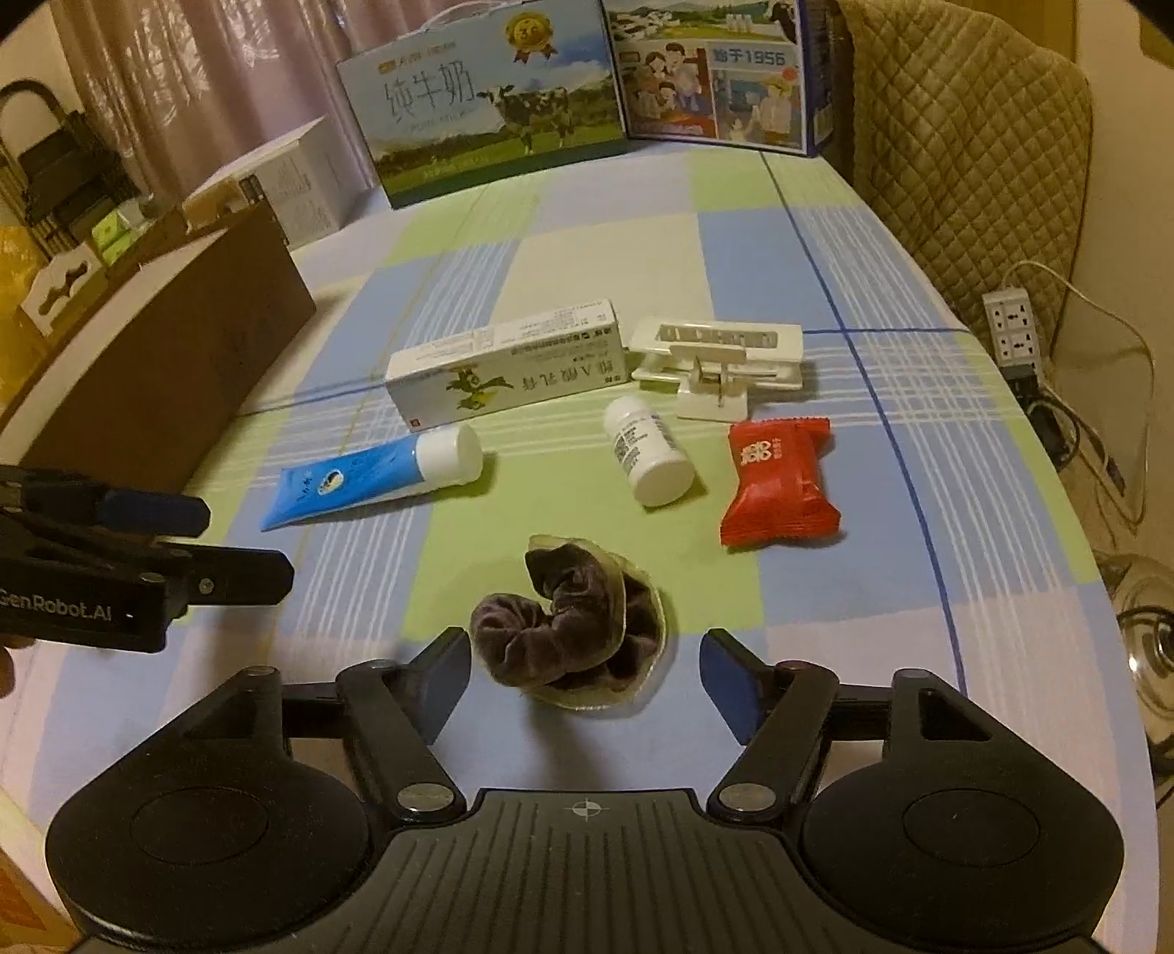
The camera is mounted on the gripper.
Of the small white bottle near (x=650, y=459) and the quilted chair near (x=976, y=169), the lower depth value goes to the small white bottle.
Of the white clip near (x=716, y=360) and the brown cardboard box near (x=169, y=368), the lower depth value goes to the white clip.
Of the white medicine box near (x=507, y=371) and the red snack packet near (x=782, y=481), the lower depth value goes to the red snack packet.
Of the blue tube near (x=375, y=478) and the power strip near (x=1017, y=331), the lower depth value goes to the blue tube.
